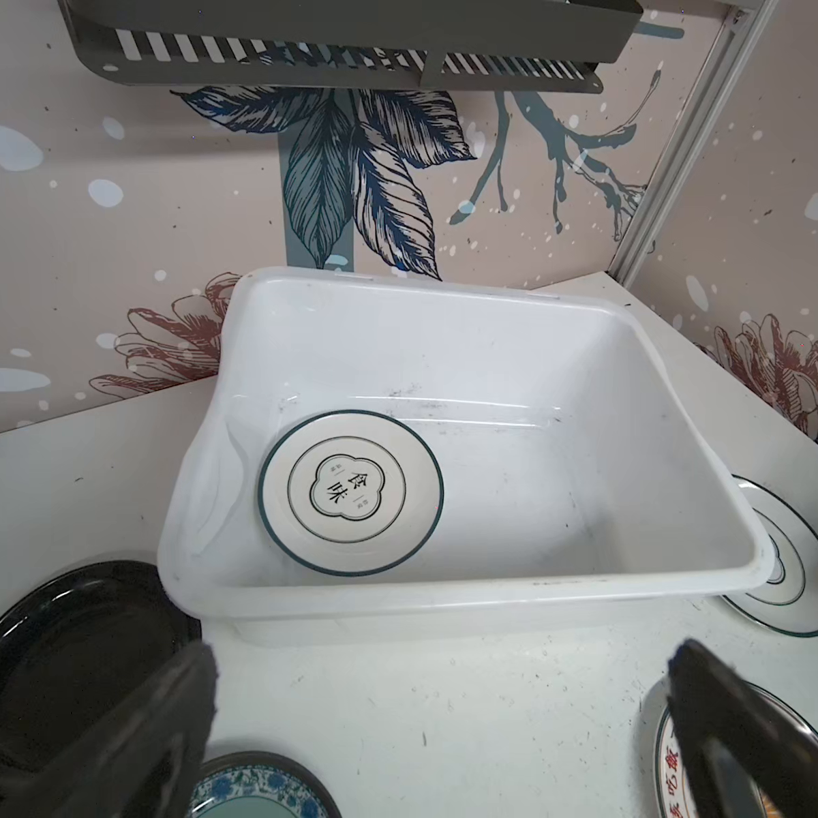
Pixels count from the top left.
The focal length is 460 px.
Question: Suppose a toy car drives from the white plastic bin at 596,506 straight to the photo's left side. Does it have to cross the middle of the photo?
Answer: yes

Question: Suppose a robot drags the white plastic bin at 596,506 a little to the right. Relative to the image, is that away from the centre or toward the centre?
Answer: away from the centre

